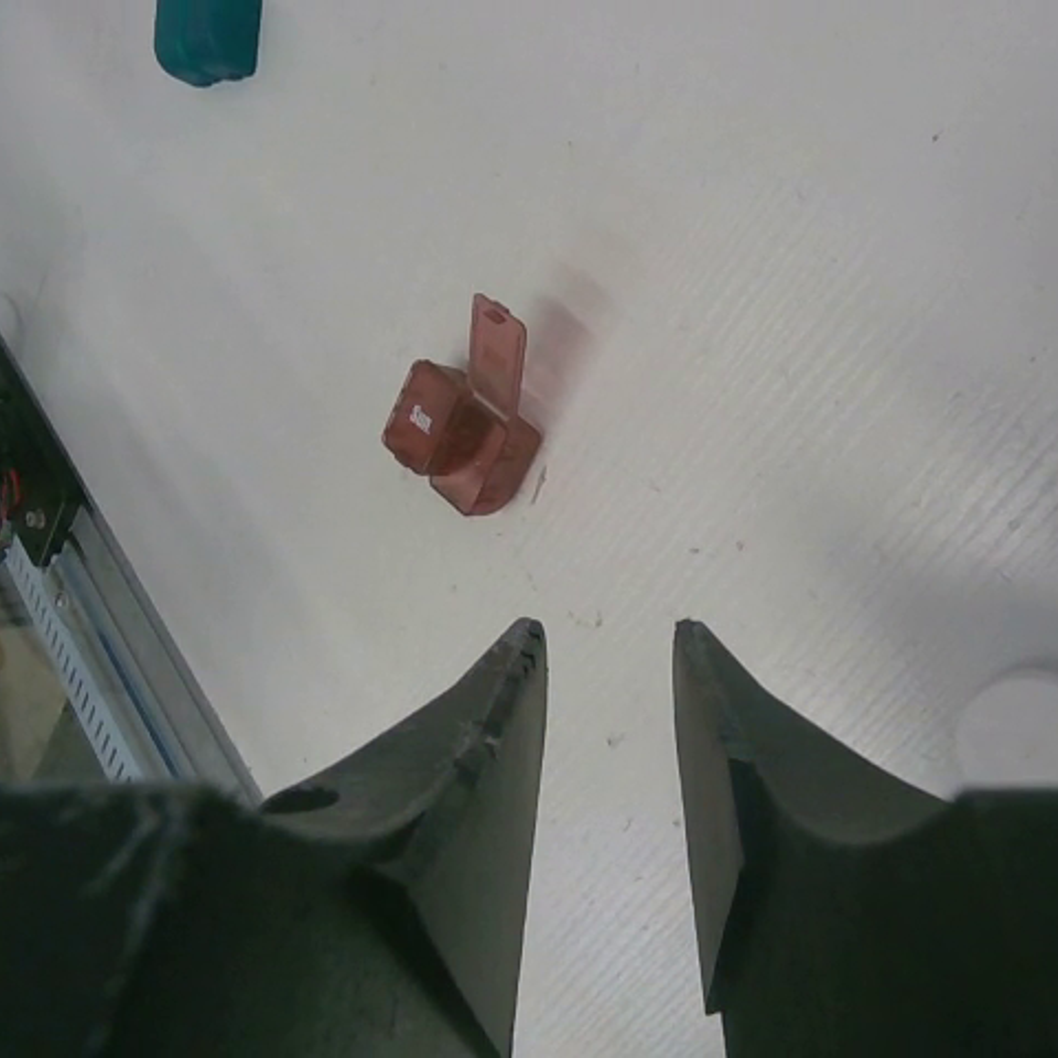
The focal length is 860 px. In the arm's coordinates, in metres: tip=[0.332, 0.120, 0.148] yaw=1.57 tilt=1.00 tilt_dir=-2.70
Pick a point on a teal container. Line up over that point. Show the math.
Teal container: pixel (206, 38)
Going straight down, the gripper lands at: (856, 589)
Offset right in the image ≈ -0.310 m
Offset up in the image ≈ 0.254 m
Image right, in the arm's axes = (cos(yaw), sin(yaw)) = (cos(1.57), sin(1.57)) = (0.001, 1.000)
Image up, in the arm's axes = (-sin(yaw), cos(yaw)) = (-1.000, 0.001)
Move = offset right × image right + offset up × image up = -0.310 × (0.001, 1.000) + 0.254 × (-1.000, 0.001) = (-0.254, -0.310) m
Goal = tip + move = (0.332, 0.120) + (-0.254, -0.310) = (0.078, -0.190) m
Length of the move = √((-0.254)² + (-0.310)²) = 0.401 m
Lined up already (within 0.02 m)? 0.401 ≥ 0.02, so no
